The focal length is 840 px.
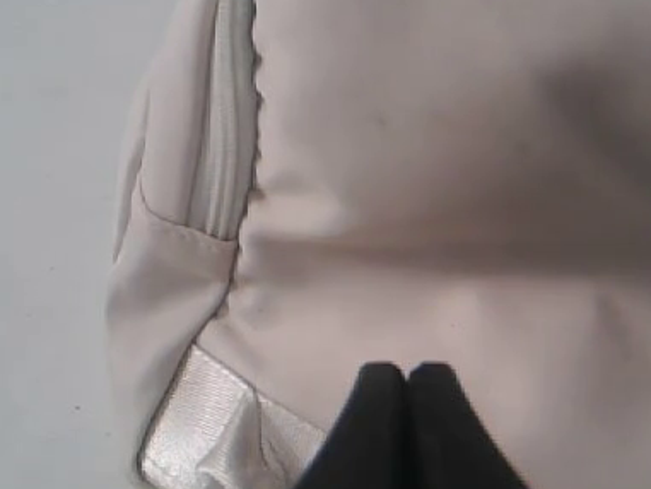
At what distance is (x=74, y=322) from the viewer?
315mm

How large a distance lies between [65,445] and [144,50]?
240 millimetres

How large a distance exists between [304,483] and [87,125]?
345 millimetres

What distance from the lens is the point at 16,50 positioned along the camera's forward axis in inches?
18.01

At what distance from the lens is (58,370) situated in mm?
300

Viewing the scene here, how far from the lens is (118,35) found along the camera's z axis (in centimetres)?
46.5

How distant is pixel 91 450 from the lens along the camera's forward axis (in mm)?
276

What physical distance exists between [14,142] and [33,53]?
0.078 m

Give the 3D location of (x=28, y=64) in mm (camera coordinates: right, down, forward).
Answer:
(-153, -94, 447)

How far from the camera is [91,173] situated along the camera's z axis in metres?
0.378

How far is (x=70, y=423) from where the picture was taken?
284 millimetres

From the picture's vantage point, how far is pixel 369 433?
0.095m

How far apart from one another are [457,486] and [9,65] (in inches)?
16.49

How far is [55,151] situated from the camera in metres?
0.391

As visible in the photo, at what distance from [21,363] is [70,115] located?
151mm

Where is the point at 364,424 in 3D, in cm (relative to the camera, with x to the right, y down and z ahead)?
(0.5, 2.1, 9.7)

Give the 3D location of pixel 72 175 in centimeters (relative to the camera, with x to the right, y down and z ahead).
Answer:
(-11.0, -3.1, 37.8)

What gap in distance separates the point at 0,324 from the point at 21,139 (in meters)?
0.115
